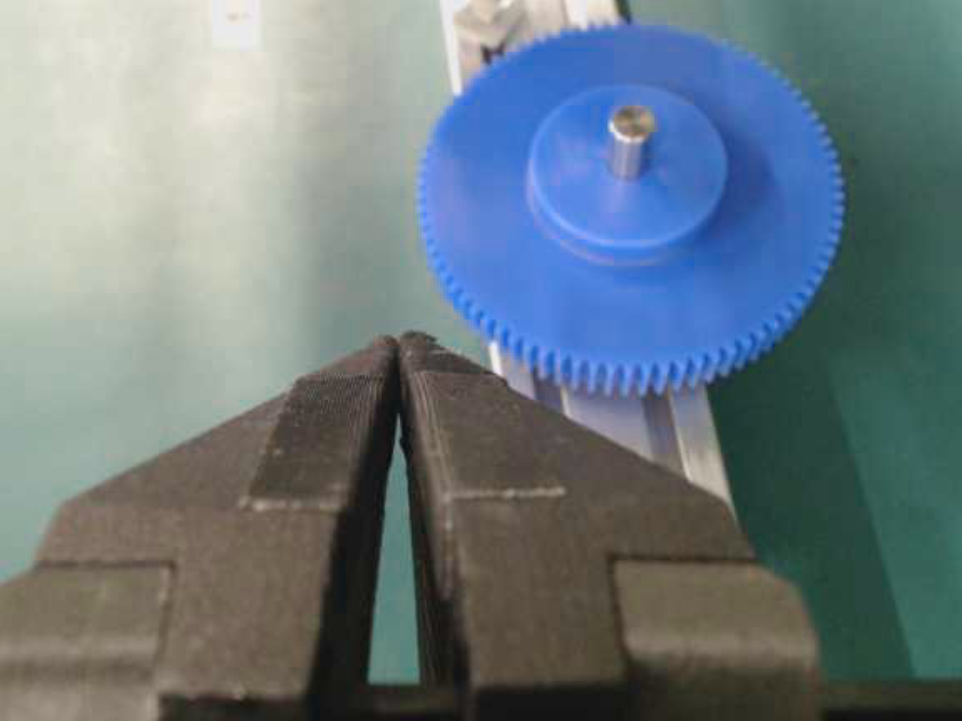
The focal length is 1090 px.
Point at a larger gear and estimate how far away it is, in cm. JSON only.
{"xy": [654, 281], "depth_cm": 29.8}
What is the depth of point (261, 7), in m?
0.425
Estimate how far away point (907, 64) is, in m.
0.385
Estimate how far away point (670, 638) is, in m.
0.073
